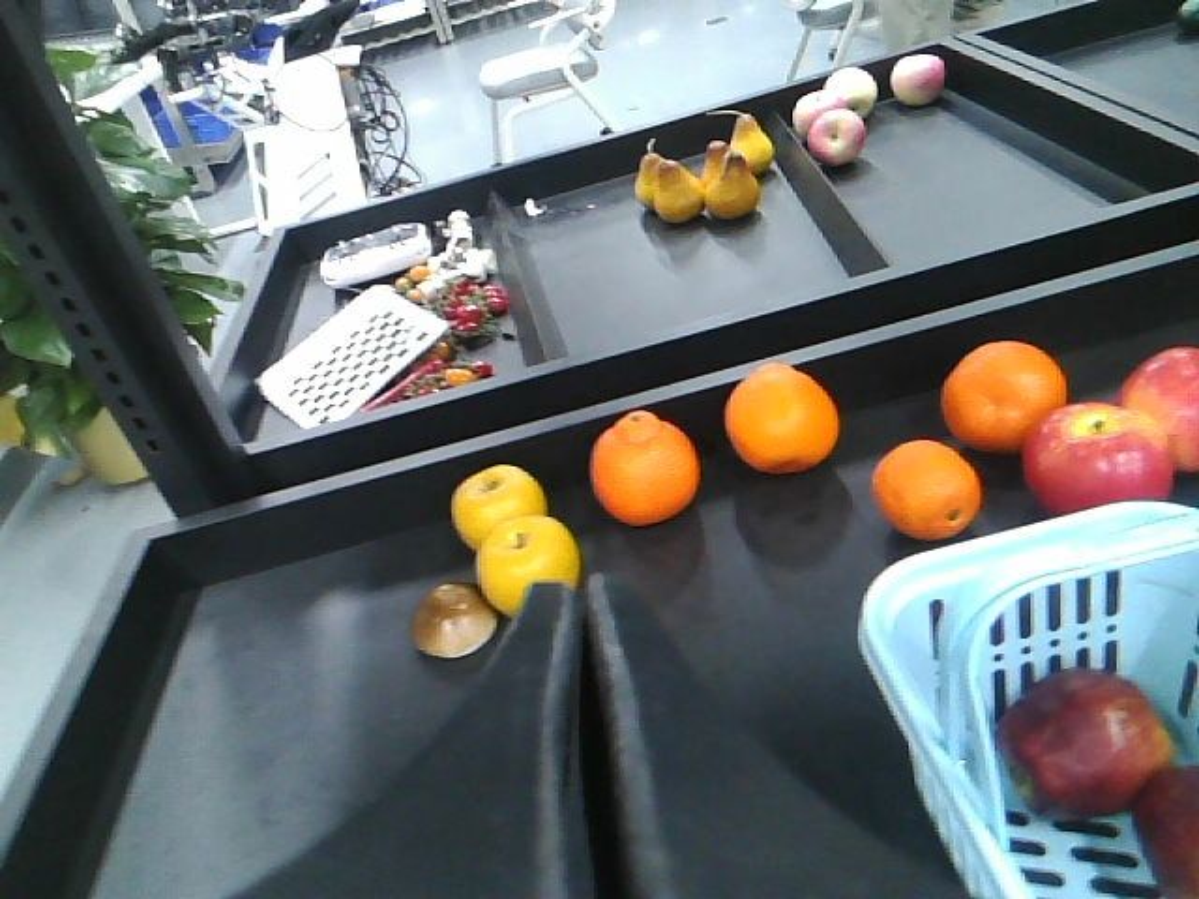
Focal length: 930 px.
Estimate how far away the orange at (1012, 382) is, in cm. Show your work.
Actual size ≈ 9.3 cm
Edges: (958, 439), (1042, 351)
Size in the image = √((1042 - 958)² + (439 - 351)²) = 122 px
Depth = focal length · actual size / size in the image = 930 · 9.3 / 122 = 70.9 cm
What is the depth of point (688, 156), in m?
1.519
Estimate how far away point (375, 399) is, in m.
1.070
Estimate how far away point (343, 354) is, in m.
1.161
